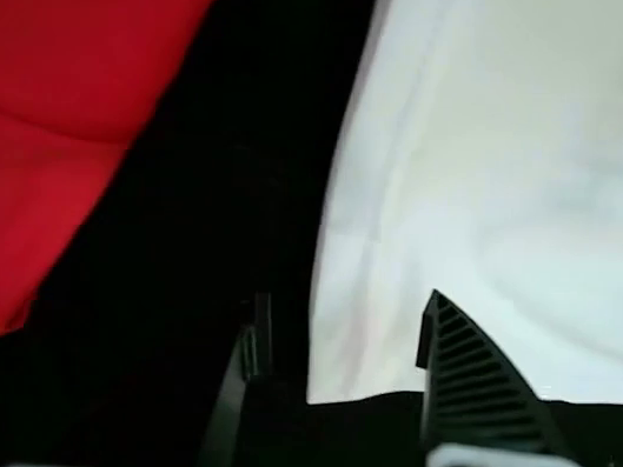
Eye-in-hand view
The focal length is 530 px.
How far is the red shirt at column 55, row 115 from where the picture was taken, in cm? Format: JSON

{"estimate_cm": 13.5}

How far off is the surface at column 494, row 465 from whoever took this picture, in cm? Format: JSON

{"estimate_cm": 7.4}

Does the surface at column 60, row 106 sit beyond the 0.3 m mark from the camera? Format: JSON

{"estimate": false}

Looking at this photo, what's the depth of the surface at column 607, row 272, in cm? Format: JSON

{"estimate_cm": 16.4}

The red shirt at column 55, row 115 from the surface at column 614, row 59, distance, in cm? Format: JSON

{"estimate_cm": 14.1}

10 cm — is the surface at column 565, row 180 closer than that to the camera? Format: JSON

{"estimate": false}

